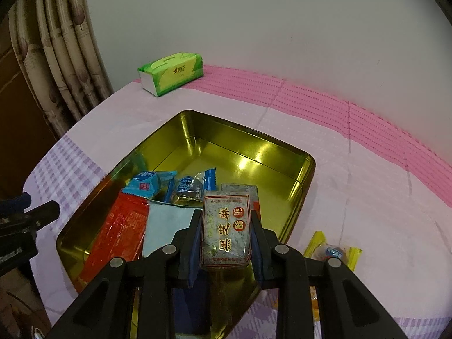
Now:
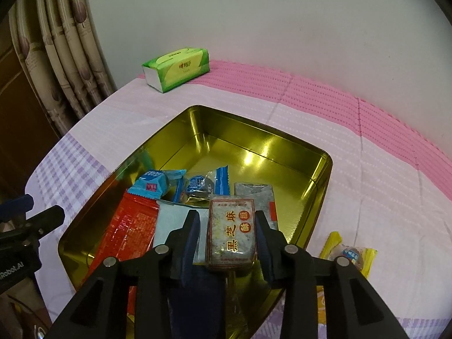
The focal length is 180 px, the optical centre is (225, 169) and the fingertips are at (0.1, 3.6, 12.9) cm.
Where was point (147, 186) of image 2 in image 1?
[140, 186]
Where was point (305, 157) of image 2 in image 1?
[290, 160]
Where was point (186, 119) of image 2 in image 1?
[178, 123]
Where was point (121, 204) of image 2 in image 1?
[116, 203]
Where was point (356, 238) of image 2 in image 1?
[341, 238]
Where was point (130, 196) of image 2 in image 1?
[124, 195]
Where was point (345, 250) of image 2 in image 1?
[328, 249]
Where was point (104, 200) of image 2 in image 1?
[100, 199]
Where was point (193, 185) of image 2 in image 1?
[182, 186]
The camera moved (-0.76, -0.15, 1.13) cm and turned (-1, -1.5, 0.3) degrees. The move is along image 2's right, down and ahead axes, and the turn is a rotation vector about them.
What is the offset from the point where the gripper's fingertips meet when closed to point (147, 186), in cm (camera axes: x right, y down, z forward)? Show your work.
In image 1: (140, 186)
Lens distortion: small
Without the rotation = (140, 186) rotated by (1, 1.5, -0.3) degrees = (146, 183)
Parallax in y = 183 − 186 = -3 px, too small to triangulate
Estimated depth ≈ 16.2 cm
Right of the camera ≈ -7.5 cm
Down from the camera ≈ 1.6 cm
From the fingertips = (right, down, depth) − fingertips = (-7.5, 1.6, 16.2) − (0.1, 3.6, 12.9) = (-7.6, -2.0, 3.3) cm
If I closed now, would that point be between the fingertips? no
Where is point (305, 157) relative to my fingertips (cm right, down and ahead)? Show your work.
In image 1: (290, 160)
Lens distortion: too large to triangulate
Estimated depth ≈ 17.3 cm
Right of the camera ≈ 8.3 cm
Down from the camera ≈ -1.3 cm
From the fingertips = (right, down, depth) − fingertips = (8.3, -1.3, 17.3) − (0.1, 3.6, 12.9) = (8.2, -4.9, 4.4) cm
If I closed now, would that point be between the fingertips? no
